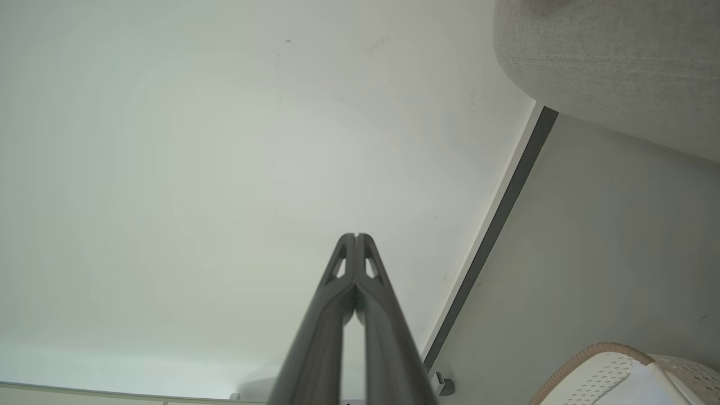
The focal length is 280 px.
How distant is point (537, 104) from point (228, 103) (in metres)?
0.644

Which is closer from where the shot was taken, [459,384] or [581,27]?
[581,27]

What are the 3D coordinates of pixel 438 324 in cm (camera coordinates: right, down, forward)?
(26.9, 34.1, 92.8)

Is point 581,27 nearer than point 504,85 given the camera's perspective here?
Yes

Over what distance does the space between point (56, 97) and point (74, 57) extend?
9.6cm

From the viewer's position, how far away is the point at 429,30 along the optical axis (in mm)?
505

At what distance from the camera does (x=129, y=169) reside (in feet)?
1.958

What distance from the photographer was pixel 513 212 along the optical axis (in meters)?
0.719

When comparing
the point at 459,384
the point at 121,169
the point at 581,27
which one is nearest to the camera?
the point at 581,27

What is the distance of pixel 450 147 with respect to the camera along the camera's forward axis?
62.5cm

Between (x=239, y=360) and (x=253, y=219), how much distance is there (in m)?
0.601

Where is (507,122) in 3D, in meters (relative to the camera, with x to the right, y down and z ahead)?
(0.331, -0.225, 0.605)

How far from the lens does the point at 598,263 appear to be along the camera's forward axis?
482 mm

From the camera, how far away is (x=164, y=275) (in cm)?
75.3

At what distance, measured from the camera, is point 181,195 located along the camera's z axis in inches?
25.14

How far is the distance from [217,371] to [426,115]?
110.4cm

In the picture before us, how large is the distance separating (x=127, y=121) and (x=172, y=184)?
0.149 metres

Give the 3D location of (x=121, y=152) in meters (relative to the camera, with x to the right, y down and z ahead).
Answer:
(-0.512, -0.154, 0.577)

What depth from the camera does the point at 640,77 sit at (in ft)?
0.549

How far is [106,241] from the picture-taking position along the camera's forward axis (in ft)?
2.242

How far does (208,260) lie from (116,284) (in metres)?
0.289

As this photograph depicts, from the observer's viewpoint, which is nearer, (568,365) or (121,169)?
(568,365)

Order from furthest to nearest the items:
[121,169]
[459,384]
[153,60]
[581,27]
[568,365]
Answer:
1. [459,384]
2. [121,169]
3. [153,60]
4. [568,365]
5. [581,27]
